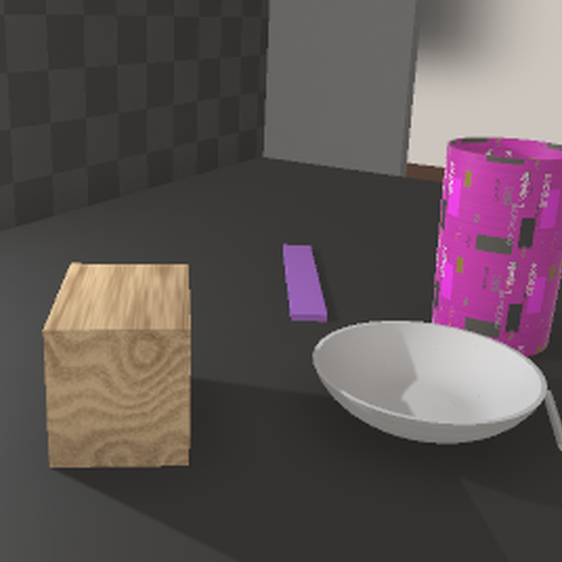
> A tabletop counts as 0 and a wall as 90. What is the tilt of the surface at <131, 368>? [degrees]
90 degrees
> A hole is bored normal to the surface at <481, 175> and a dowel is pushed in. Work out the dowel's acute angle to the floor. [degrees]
0 degrees
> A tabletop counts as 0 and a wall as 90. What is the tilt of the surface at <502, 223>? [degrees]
89 degrees
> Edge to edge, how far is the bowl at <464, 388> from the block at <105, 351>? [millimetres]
77 mm
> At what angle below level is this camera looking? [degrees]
20 degrees
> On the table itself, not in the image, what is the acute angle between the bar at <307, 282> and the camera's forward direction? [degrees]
3 degrees
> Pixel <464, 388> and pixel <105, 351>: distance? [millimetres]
246 mm
